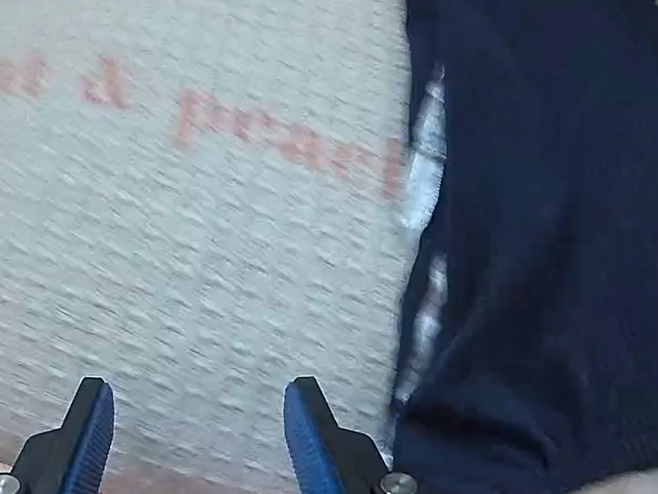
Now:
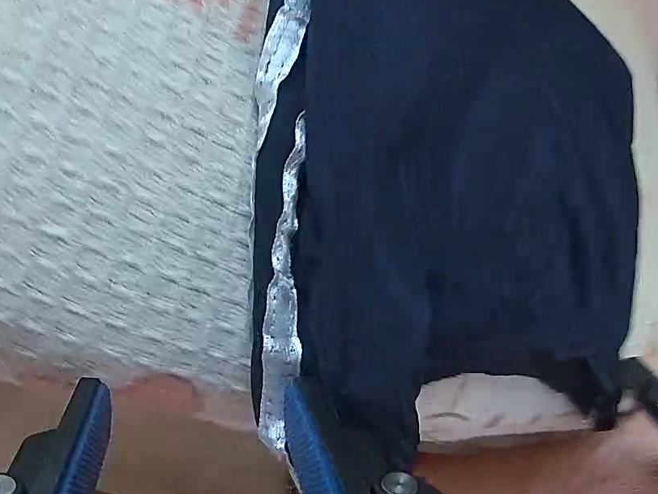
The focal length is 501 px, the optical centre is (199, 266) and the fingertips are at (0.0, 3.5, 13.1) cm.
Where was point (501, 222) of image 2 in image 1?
[647, 302]
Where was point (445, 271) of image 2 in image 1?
[591, 369]
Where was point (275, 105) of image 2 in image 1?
[418, 251]
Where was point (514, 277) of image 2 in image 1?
out of view
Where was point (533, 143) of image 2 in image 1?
out of view
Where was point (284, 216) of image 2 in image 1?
[419, 356]
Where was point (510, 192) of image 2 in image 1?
[655, 266]
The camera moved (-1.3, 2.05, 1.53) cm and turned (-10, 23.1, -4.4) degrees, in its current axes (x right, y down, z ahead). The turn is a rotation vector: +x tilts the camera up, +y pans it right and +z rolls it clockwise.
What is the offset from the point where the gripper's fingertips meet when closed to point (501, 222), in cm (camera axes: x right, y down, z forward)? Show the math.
Match in image 1: (647, 302)
Lens distortion: too large to triangulate
Estimated depth ≈ 15.4 cm
Right of the camera ≈ 10.7 cm
Down from the camera ≈ -1.6 cm
From the fingertips = (right, down, depth) - fingertips = (10.7, -1.6, 15.4) - (0.0, 3.5, 13.1) = (10.7, -5.1, 2.3) cm
Between the fingers? no
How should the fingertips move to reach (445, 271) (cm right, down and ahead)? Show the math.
Match in image 1: (591, 369)
Lens distortion: too large to triangulate
Estimated depth ≈ 14.4 cm
Right of the camera ≈ 7.7 cm
Down from the camera ≈ 0.1 cm
From the fingertips = (right, down, depth) - fingertips = (7.7, 0.1, 14.4) - (0.0, 3.5, 13.1) = (7.7, -3.4, 1.3) cm
Between the fingers? no
